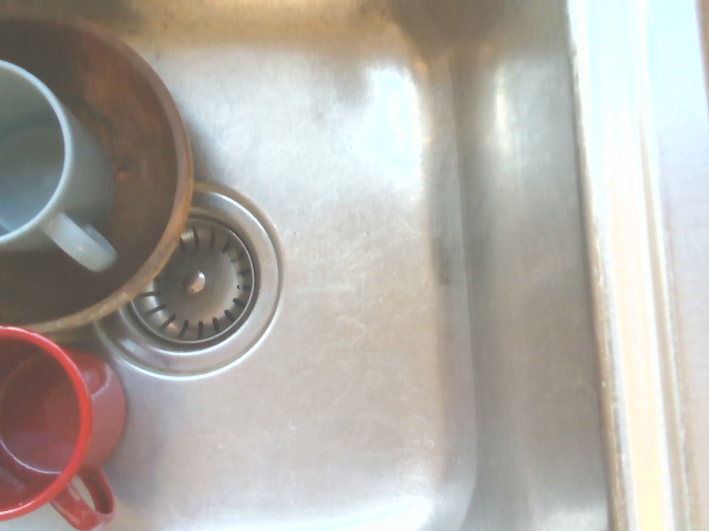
3D dist the small red mug at column 50, row 431 to the point at column 234, row 142 = 7.3 inches
depth reading for the point at column 234, row 142 = 15.6 inches
camera depth of the round drain at column 195, row 282 = 15.4 inches
nearer to lens (the point at column 544, row 407 / the small red mug at column 50, row 431) = the point at column 544, row 407
depth reading for the brown wooden bowl at column 133, row 144 = 15.3 inches
distance the round drain at column 195, row 282 to the grey-blue ceramic mug at column 39, row 166 = 4.3 inches
